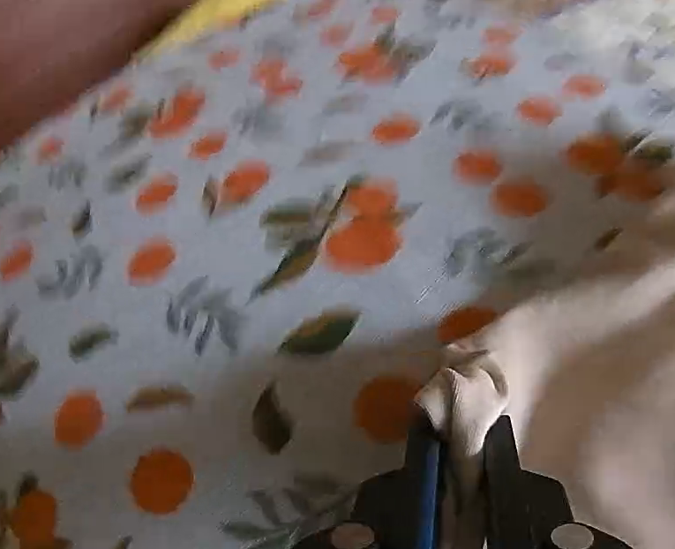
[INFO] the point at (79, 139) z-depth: 0.265 m
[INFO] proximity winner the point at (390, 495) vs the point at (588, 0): The point at (390, 495)
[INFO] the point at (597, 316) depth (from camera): 0.142 m
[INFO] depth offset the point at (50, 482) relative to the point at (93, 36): -0.530 m
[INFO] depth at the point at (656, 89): 0.228 m
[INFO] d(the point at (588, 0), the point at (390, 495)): 0.982 m
